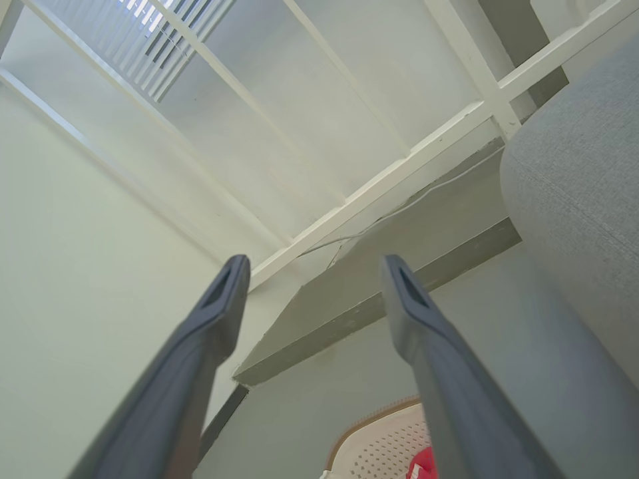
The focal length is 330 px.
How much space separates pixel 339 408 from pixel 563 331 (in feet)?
1.513

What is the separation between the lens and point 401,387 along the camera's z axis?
2.169 ft

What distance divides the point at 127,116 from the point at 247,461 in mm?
979

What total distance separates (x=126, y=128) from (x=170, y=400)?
101.4cm

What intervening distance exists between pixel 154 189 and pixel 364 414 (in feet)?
2.577

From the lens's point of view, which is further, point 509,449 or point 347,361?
point 347,361

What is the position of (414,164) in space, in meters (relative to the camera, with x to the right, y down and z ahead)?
(0.220, -0.172, 0.762)

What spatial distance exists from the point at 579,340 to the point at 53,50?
51.34 inches

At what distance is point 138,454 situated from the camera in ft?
0.171

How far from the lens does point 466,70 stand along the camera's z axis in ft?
2.179

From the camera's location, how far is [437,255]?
743 mm

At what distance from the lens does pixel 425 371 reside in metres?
0.075

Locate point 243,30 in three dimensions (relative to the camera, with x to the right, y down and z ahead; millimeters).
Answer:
(-199, -549, 839)

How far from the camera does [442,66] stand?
85.6 cm

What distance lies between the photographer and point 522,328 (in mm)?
572

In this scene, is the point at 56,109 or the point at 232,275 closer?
the point at 232,275

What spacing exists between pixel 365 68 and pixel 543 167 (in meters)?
0.663

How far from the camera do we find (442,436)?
66 mm

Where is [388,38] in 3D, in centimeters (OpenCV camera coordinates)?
(17.8, -51.3, 83.4)

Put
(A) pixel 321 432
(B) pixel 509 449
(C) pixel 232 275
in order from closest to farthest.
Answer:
(B) pixel 509 449 < (C) pixel 232 275 < (A) pixel 321 432

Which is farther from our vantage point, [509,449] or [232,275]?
[232,275]

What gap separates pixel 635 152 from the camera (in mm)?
256

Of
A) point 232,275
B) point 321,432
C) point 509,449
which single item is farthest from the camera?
point 321,432
